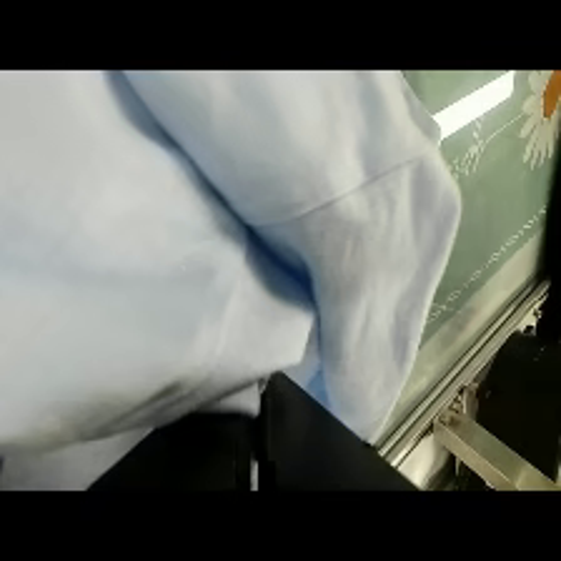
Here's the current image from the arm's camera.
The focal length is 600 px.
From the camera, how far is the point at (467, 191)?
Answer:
Around 0.420 meters.
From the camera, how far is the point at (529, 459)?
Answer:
Around 0.482 meters.
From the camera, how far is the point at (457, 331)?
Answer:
Around 0.484 meters.
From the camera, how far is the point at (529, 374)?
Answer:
Around 0.513 meters.
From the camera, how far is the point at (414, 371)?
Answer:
Around 0.444 meters.
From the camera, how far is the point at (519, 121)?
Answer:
Around 0.454 meters.
